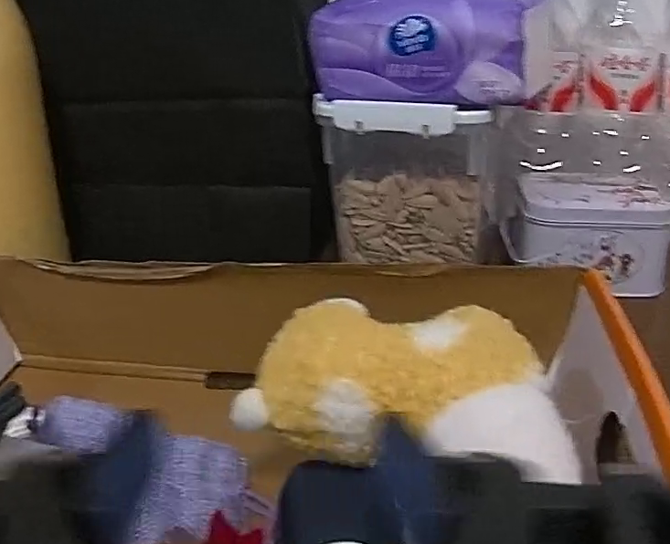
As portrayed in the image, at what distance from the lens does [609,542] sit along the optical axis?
7.2cm

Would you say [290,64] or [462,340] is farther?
[290,64]

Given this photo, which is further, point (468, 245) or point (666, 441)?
point (468, 245)

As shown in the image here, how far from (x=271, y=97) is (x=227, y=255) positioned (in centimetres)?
12.1

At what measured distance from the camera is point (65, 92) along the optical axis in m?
0.477

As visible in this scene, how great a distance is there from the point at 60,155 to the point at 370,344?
36.3 cm

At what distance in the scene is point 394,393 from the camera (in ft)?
0.732

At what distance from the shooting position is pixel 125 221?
50.0cm

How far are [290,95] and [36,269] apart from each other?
199 millimetres

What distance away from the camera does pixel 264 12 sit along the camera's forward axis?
41.7cm

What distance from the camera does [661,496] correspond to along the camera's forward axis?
8.1cm

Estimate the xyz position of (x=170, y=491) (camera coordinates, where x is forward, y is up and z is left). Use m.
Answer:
(0.252, -0.086, 0.063)

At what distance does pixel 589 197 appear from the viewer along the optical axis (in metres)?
0.427

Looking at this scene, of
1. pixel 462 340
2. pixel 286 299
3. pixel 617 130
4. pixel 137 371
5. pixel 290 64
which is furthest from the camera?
pixel 617 130

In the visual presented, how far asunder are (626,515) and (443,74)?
1.125 feet

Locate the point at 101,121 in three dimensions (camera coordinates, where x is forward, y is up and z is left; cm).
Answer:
(47.7, 11.2, 17.3)

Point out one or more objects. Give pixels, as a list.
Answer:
- lilac cloth [167, 474]

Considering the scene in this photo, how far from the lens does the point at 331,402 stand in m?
0.225
